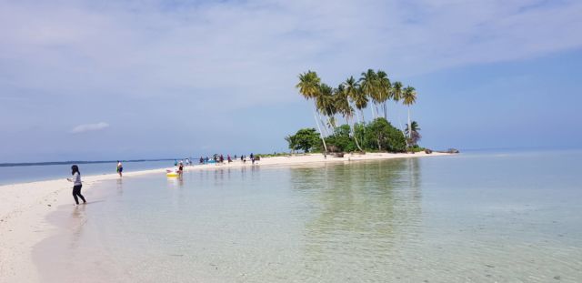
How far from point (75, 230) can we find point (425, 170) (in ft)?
108

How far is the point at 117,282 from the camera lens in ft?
24.9

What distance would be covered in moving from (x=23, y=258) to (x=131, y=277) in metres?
3.21

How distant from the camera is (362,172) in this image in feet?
125

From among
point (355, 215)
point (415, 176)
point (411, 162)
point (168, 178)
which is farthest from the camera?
point (411, 162)

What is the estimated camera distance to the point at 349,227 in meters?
12.6

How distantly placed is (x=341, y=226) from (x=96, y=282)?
7.19 metres

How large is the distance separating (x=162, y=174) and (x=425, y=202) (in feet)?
131

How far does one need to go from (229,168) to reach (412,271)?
50.6 meters

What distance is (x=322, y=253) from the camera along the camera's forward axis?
9.55 meters

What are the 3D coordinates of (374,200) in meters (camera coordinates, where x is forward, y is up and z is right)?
(18.23, -2.57, 3.61)

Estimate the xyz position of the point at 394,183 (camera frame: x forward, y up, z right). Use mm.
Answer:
(26328, -2624, 6474)

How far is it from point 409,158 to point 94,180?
51698 mm

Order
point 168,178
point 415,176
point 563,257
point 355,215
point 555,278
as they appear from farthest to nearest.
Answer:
point 168,178 > point 415,176 > point 355,215 > point 563,257 > point 555,278

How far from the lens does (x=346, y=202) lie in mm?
17984

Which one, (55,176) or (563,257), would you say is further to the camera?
(55,176)

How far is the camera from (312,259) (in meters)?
9.06

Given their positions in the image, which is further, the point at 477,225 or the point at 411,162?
the point at 411,162

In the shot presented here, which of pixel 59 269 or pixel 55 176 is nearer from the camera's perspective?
pixel 59 269

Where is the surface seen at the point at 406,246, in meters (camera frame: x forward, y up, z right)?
(9.98, -2.49, 2.76)

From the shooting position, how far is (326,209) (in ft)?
52.7

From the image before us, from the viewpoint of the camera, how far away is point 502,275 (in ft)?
25.1

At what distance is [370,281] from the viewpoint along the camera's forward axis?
7539 millimetres
